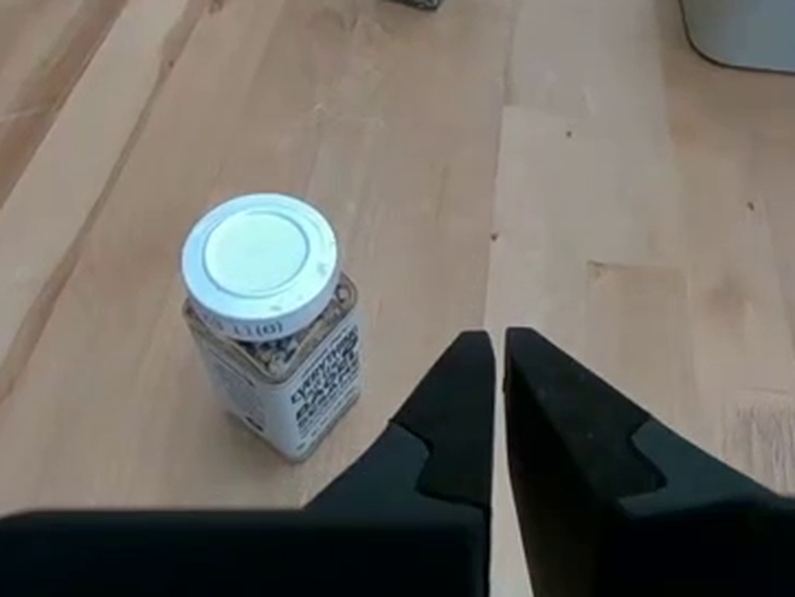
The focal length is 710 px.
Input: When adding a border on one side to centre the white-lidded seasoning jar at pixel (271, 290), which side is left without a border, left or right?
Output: Right.
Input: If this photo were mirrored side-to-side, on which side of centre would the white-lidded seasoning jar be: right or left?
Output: Right.
